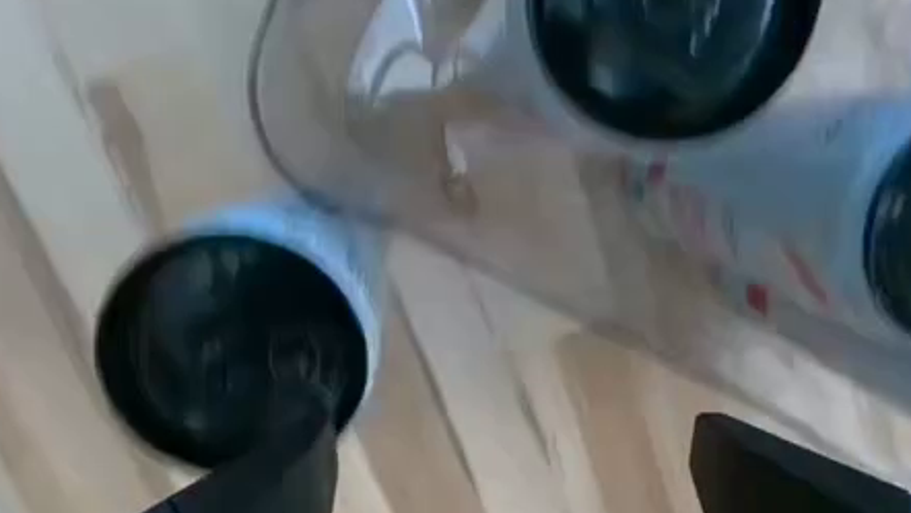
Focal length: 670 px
Quick check: fingertips to the can located at column 907, row 211, along the approach axis, how far? Roughly is fine. Tell me briefly.
Roughly 39 millimetres.

Before grasping the can located at column 907, row 211, what lateral and vertical alignment move is needed? Roughly is fine. Answer in a sentence.
I'd say 80 millimetres right and 30 millimetres up.

